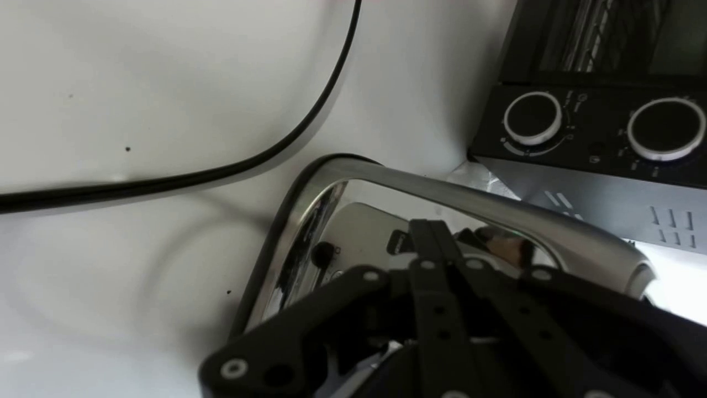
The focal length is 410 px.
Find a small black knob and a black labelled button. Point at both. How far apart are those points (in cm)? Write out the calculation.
Small black knob: at (321, 255), depth ≈ 20.0 cm
Black labelled button: at (397, 241), depth ≈ 18.7 cm
Gap across the image ≈ 3.7 cm
Depth gap = 20.0 − 18.7 = 1.3 cm
Total distance = √(gap across the image² + depth gap²) = √(3.7² + 1.3²) = 3.9 cm
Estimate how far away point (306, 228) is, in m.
0.208
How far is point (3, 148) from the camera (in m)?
0.156
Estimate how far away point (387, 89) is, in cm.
29.8
